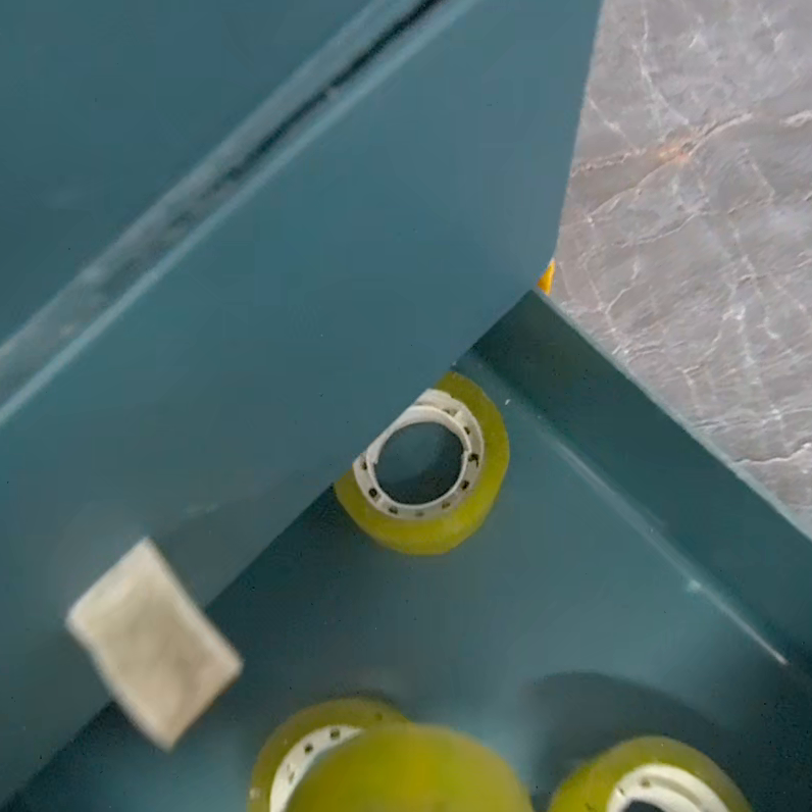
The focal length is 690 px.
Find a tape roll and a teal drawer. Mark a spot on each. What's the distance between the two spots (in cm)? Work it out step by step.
Tape roll: pixel (428, 529), depth ≈ 18.9 cm
Teal drawer: pixel (640, 602), depth ≈ 19.2 cm
Offset in the image plane ≈ 6.2 cm
Depth offset = 19.2 − 18.9 = 0.3 cm
Total distance = √(offset in the image plane² + depth offset²) = √(6.2² + 0.3²) = 6.2 cm
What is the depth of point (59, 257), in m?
0.060
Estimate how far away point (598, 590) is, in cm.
19.5
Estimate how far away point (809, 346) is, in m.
0.203
